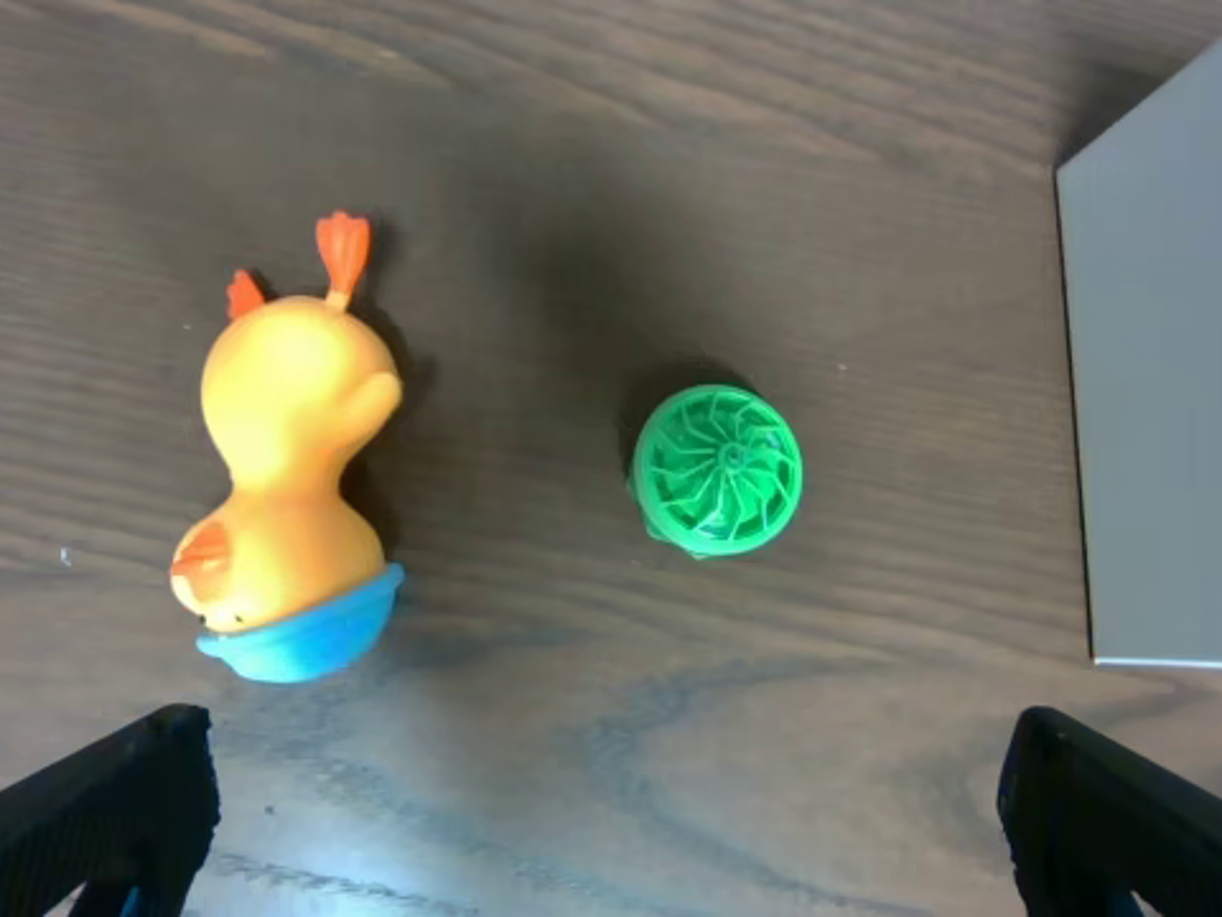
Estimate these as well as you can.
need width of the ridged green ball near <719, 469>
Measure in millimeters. 53mm
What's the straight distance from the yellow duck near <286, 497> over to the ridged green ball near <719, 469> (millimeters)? 120mm
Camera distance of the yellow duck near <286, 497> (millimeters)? 212mm
